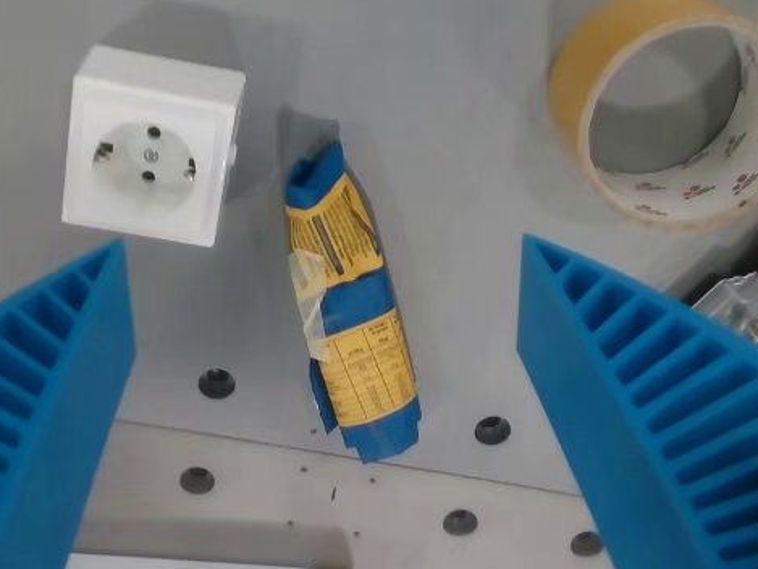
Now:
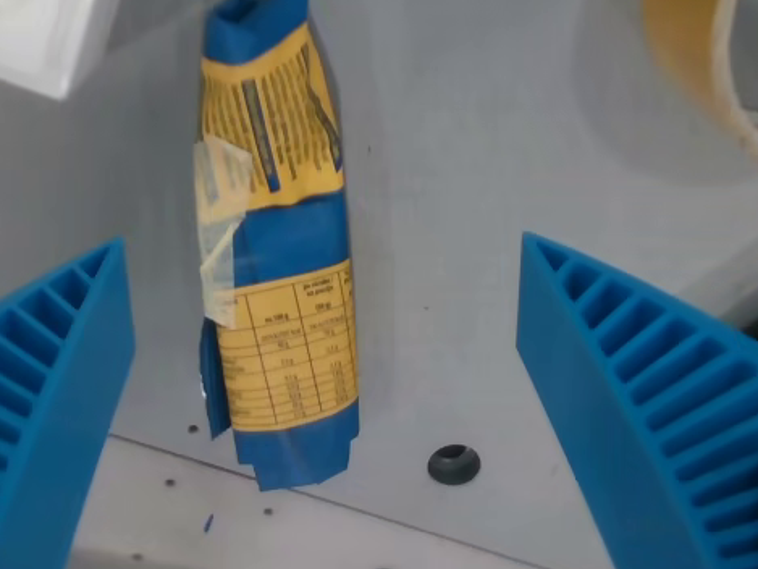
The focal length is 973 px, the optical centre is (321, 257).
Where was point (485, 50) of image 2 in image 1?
[459, 164]
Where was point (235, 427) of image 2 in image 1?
[340, 425]
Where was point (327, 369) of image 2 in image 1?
[393, 378]
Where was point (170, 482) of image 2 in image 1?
[304, 469]
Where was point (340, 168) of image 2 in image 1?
[380, 253]
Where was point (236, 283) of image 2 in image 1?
[326, 334]
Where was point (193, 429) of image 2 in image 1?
[313, 431]
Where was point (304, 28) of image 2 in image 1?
[344, 176]
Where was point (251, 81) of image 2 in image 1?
[317, 216]
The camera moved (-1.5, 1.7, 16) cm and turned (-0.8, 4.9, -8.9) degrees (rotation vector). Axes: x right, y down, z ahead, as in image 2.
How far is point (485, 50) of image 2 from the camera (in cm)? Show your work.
In image 1: (459, 164)
Lens distortion: small
Corrected for the turn = (459, 164) rotated by (0.8, -4.9, 8.9) degrees = (389, 167)
Parallax in y = 167 − 50 = 117 px
Pixels from centre = 167 − 257 = -90 px
Depth = (focal length × move down − pixels from centre × move ahead) / parallax = (973 × 1.7 − (-90) × 16) / 117 = (1654.1 − (-1440)) / 117 = 3094.1 / 117 = 26.4 cm
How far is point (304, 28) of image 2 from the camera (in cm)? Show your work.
In image 1: (344, 176)
Lens distortion: small
Corrected for the turn = (344, 176) rotated by (0.8, -4.9, 8.9) degrees = (274, 160)
Parallax in y = 160 − 28 = 132 px
Pixels from centre = 160 − 257 = -97 px
Depth = (focal length × move down − pixels from centre × move ahead) / parallax = (973 × 1.7 − (-97) × 16) / 132 = (1654.1 − (-1552)) / 132 = 3206.1 / 132 = 24.3 cm
